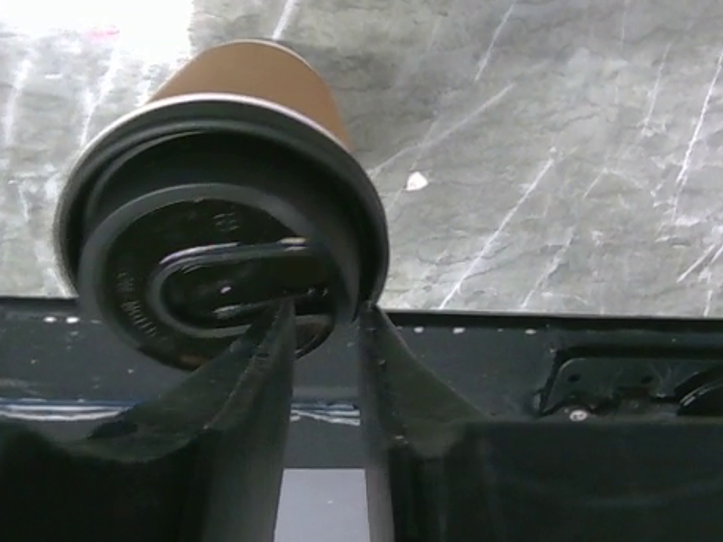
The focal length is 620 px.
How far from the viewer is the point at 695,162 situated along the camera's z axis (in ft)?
0.88

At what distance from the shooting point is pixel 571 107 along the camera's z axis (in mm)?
250

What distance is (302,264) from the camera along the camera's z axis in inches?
5.95

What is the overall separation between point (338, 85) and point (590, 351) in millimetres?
197

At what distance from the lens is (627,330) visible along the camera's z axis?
0.33m

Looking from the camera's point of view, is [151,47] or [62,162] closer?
[151,47]

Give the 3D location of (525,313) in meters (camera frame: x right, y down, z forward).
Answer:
(0.084, 0.021, 0.318)

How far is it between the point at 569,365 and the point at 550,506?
1.036 feet

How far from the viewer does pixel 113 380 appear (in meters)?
0.33

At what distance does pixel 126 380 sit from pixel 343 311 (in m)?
0.22

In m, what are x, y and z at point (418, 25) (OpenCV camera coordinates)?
(0.021, -0.091, 0.227)

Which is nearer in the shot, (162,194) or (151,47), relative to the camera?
(162,194)

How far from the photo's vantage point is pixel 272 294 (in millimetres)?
159

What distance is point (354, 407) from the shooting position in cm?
35.0

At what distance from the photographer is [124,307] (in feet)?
0.52

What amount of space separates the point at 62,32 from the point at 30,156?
0.06 m

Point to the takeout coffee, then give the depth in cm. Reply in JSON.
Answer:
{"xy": [217, 206], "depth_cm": 14.3}

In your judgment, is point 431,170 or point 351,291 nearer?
point 351,291
